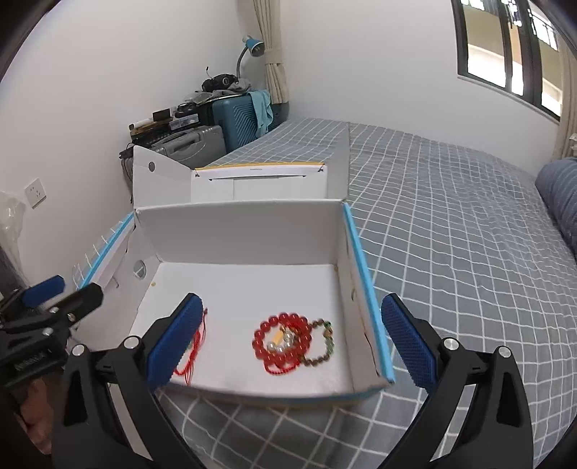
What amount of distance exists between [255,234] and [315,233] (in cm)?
8.7

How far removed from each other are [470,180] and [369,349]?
2.869 feet

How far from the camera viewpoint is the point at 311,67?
100.5 cm

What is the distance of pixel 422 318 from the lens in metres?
0.263

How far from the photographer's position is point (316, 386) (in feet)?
0.689

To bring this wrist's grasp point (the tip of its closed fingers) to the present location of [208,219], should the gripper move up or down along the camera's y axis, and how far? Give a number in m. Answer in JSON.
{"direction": "up", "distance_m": 0.059}

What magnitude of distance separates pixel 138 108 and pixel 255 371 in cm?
108.0

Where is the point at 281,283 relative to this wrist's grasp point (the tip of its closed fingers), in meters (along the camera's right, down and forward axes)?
(-0.020, 0.038, 0.205)

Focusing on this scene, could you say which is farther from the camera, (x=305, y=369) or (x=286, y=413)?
(x=305, y=369)

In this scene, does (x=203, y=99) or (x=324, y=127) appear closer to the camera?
(x=203, y=99)

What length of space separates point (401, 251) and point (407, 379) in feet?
0.783

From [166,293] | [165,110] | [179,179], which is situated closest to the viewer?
[166,293]

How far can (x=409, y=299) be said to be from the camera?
0.961 ft

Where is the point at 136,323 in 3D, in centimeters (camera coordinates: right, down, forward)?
(-25.0, 14.1, 26.6)

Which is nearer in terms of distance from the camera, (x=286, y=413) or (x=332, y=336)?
(x=286, y=413)

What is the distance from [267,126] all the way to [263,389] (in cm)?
117.8

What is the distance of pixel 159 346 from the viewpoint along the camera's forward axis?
0.062 metres

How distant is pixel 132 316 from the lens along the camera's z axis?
0.873 feet

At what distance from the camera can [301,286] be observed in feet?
1.075

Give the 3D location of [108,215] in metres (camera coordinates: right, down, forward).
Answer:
(-0.833, -0.084, 0.730)

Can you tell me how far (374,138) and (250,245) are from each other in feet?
2.866

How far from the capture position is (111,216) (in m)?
0.748

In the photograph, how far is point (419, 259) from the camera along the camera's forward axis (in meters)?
0.362

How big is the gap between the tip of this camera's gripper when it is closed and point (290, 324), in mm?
162

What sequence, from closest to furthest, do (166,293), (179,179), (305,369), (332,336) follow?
(305,369) → (332,336) → (166,293) → (179,179)

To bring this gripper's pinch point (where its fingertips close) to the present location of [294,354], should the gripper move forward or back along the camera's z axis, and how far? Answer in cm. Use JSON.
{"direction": "forward", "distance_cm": 10.2}

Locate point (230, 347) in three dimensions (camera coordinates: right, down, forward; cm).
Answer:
(-8.2, 14.5, 25.1)
